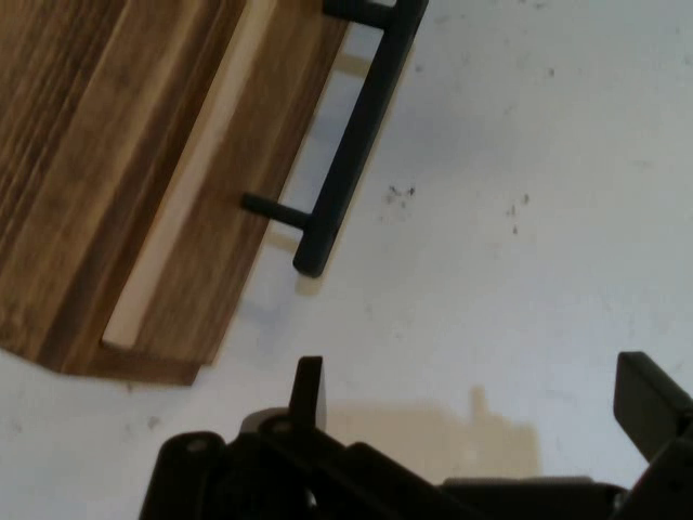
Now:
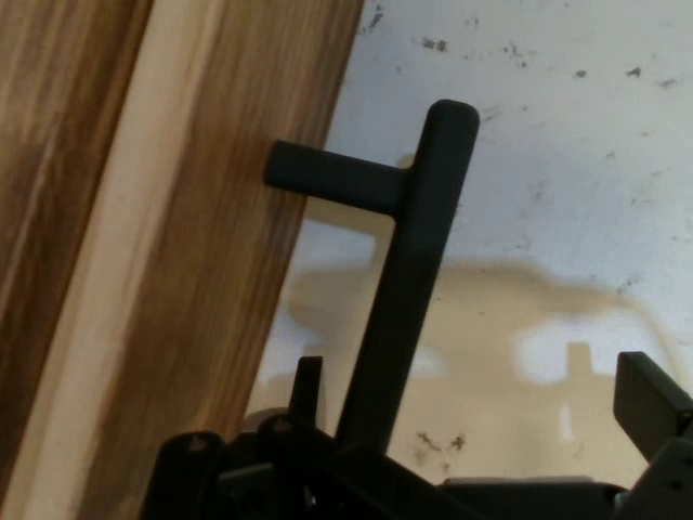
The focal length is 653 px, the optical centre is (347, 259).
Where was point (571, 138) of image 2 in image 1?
[486, 31]
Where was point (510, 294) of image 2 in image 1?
[445, 111]
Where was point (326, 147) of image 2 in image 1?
[349, 32]
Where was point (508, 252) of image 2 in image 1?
[446, 90]
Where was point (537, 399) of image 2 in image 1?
[455, 166]
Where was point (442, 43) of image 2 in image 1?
out of view
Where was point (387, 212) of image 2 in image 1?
[379, 28]
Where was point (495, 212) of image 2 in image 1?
[441, 69]
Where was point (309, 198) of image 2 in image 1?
[336, 59]
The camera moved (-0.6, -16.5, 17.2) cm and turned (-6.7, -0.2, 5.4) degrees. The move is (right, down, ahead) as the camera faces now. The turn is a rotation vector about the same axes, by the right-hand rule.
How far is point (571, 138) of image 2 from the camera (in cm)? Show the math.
Same point in image 1: (486, 31)
Lens distortion: small
With the camera's turn undone = (486, 31) rotated by (6.7, 0.2, -5.4) degrees = (469, -72)
Shift in y = -72 − 138 = -210 px
Pixels from centre = -72 − 259 = -331 px
Depth = (focal length × move down − pixels from centre × move ahead) ÷ shift = (653 × (-16.5) − (-331) × 17.2) ÷ (-210) = (-10774.5 − (-5693.2)) ÷ (-210) = -5081.3 ÷ (-210) = 24.2 cm
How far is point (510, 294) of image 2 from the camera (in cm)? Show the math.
Same point in image 1: (445, 111)
Lens distortion: small
With the camera's turn undone = (445, 111) rotated by (6.7, 0.2, -5.4) degrees = (432, 19)
Shift in y = 19 − 294 = -275 px
Pixels from centre = 19 − 259 = -240 px
Depth = (focal length × move down − pixels from centre × move ahead) ÷ shift = (653 × (-16.5) − (-240) × 17.2) ÷ (-275) = (-10774.5 − (-4128)) ÷ (-275) = -6646.5 ÷ (-275) = 24.2 cm
